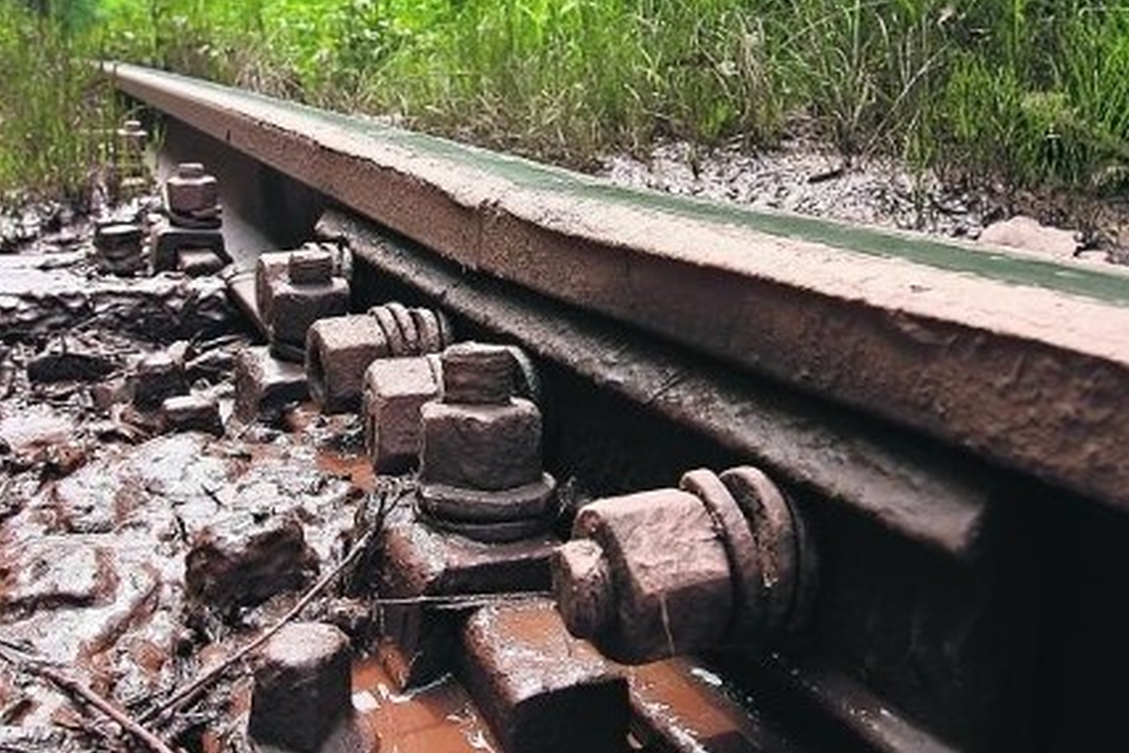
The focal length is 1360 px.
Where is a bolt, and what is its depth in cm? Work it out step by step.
Location: (686, 569)
Opposite edges: (553, 587), (810, 548)
Apparent span = √((810 - 553)² + (587 - 548)²) = 260 px
Physical span ≈ 7.1 cm
Distance from the camera = focal length · physical span / apparent span = 1360 · 7.1 / 260 = 37.1 cm
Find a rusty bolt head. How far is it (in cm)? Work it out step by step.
Location: (662, 574)
Opposite edges: (633, 492), (688, 651)
Apparent span = √((688 - 633)² + (651 - 492)²) = 168 px
Physical span ≈ 4.5 cm
Distance from the camera = focal length · physical span / apparent span = 1360 · 4.5 / 168 = 36.4 cm
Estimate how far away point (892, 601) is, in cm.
35.8
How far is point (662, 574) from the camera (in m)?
0.363
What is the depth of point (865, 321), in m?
0.345
